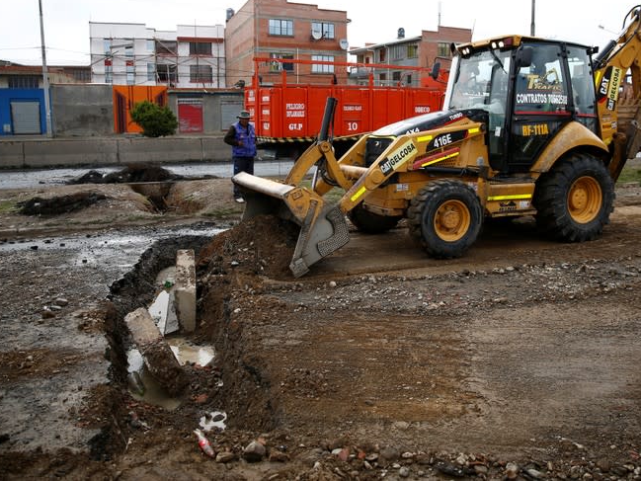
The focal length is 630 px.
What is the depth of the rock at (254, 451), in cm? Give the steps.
Edges: (242, 451), (266, 451)
True size ≈ 13.5 cm
Size in the image = 266 − 242 = 24 px
Distance = focal length × true size / size in the image = 630 × 13.5 / 24 = 354.4 cm
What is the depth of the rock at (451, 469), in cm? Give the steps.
Edges: (436, 465), (471, 474)
True size ≈ 19.7 cm
Size in the image = √((471 − 436)² + (474 − 465)²) = 36 px
Distance = focal length × true size / size in the image = 630 × 19.7 / 36 = 344.8 cm
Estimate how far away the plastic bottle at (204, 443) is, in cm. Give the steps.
Edges: (196, 428), (211, 457)
True size ≈ 19.5 cm
Size in the image = √((211 − 196)² + (457 − 428)²) = 33 px
Distance = focal length × true size / size in the image = 630 × 19.5 / 33 = 372.3 cm
